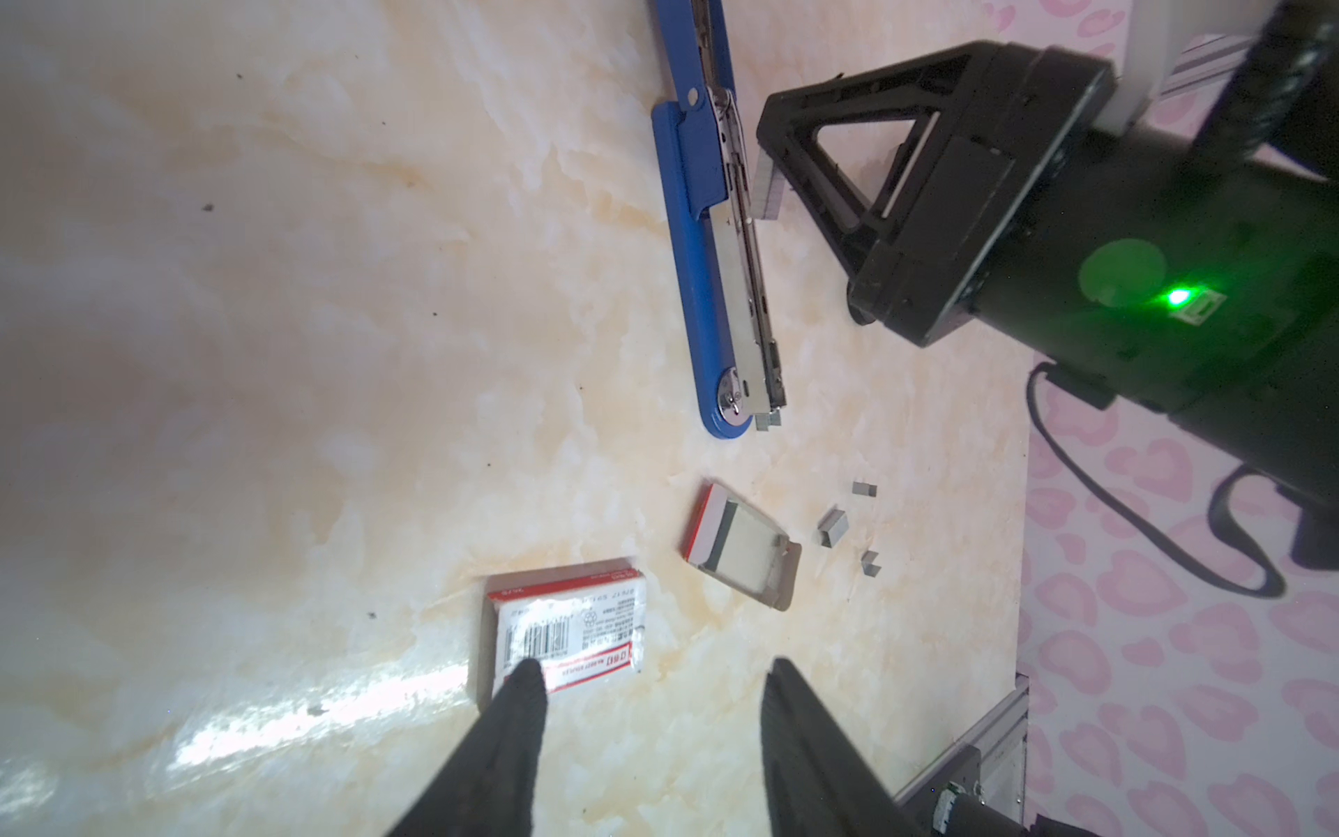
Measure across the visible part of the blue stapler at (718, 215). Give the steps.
Real size ≈ 3.8 cm
Edge pixels: (669, 223), (750, 210)
Size in the image = √((750 − 669)² + (223 − 210)²) = 82 px
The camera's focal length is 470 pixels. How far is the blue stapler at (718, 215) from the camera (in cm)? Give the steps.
Distance from the camera = focal length × real size / size in the image = 470 × 3.8 / 82 = 21.8 cm
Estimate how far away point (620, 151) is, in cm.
20.5
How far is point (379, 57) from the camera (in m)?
0.148
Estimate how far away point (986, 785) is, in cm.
53.7
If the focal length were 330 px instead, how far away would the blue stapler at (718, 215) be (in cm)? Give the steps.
Distance from the camera = focal length × real size / size in the image = 330 × 3.8 / 82 = 15.3 cm
